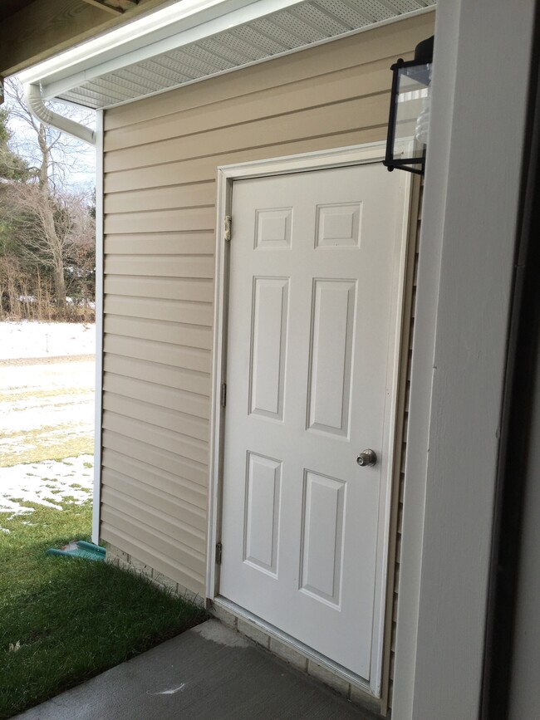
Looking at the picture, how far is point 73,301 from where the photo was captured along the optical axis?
9922mm

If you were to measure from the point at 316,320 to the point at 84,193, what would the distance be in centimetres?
854

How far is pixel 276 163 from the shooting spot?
2732 mm

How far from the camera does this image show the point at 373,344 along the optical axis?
8.04ft

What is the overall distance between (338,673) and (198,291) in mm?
1955

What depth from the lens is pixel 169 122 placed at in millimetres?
3264

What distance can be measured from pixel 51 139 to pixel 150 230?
7.61m

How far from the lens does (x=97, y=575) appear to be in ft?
12.1

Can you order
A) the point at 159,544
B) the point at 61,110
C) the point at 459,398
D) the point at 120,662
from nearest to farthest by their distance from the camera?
the point at 459,398, the point at 120,662, the point at 159,544, the point at 61,110

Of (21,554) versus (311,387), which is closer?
(311,387)

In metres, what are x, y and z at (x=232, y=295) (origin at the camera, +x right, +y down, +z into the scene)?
(-0.19, -0.33, 3.01)

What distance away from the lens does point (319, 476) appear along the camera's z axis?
106 inches

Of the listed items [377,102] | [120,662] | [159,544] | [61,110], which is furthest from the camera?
[61,110]

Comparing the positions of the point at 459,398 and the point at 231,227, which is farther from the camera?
the point at 231,227

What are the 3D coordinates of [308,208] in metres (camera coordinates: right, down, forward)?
(0.17, -0.67, 2.65)

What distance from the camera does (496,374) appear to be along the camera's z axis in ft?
1.76

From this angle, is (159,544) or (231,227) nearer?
(231,227)

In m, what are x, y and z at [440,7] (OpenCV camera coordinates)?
(0.18, -0.36, 0.61)

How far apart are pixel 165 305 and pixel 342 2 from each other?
1.78m

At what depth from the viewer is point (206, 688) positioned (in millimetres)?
2652

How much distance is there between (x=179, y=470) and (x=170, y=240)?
129 centimetres

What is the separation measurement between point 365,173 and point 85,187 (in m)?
8.67

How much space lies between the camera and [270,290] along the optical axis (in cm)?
284
